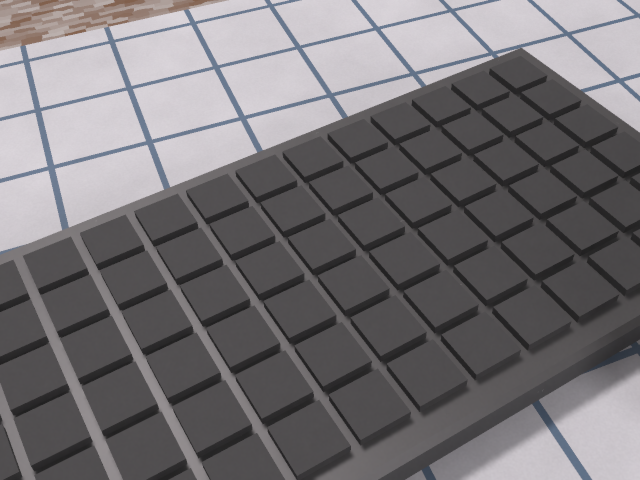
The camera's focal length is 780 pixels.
### Find the depth of the keyboard at (332, 294). Report lengths in centimeters.
23.5

### How far are the spot at pixel (460, 238) and the keyboard at (332, 294) from each other, in centimeters?
4.7

### What depth would a depth sensor at the camera report for the spot at pixel (293, 171), in centimeters?
27.8

### Of the two, the spot at pixel (302, 123) and the spot at pixel (84, 19), which is closest to the camera?
spot at pixel (302, 123)

### Estimate how far from the lens the spot at pixel (460, 238) is. Report lengths in centimeters.
25.0

